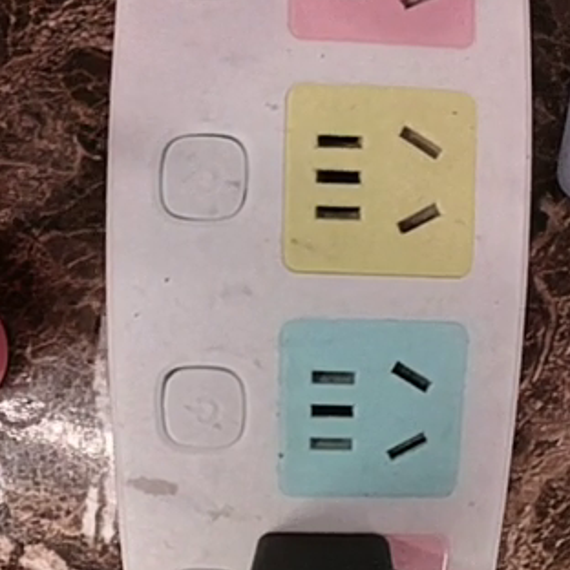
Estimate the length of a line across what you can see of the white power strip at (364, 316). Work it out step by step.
Physical size ~ 7.6 cm
Endpoints: (110, 316), (521, 316)
Size in the image = 521 - 110 = 411 px
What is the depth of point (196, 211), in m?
0.108
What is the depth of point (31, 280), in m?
0.141
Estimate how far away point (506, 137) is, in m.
0.105
